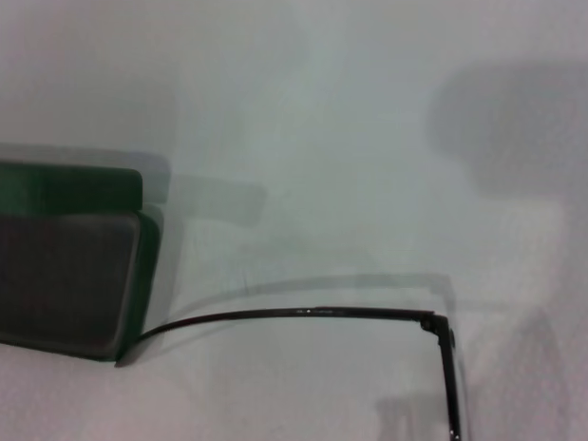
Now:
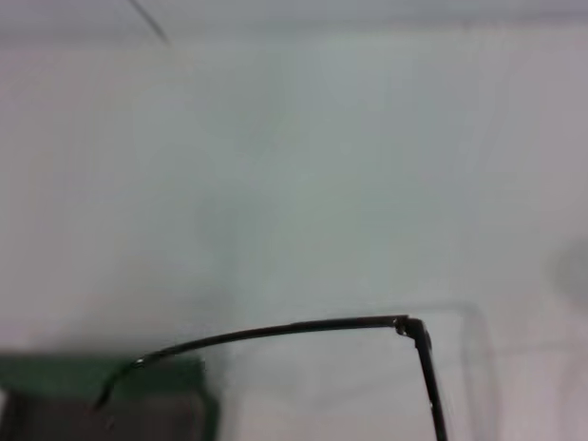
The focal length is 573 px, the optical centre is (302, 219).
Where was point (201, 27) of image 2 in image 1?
out of view
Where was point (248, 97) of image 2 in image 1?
out of view
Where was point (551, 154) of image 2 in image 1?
out of view
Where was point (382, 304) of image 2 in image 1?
[363, 123]
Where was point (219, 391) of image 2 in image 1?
[152, 219]
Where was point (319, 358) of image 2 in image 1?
[281, 185]
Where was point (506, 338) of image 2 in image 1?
[514, 169]
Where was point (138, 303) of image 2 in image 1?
[32, 105]
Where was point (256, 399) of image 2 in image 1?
[199, 231]
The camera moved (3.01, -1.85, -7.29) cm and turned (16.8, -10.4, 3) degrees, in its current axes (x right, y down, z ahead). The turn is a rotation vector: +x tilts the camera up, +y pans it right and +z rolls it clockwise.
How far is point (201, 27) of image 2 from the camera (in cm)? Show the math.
Same point in image 1: out of view, so can't triangulate
Depth ≈ 45.4 cm
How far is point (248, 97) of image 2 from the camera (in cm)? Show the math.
Same point in image 1: out of view, so can't triangulate
Depth ≈ 44.5 cm
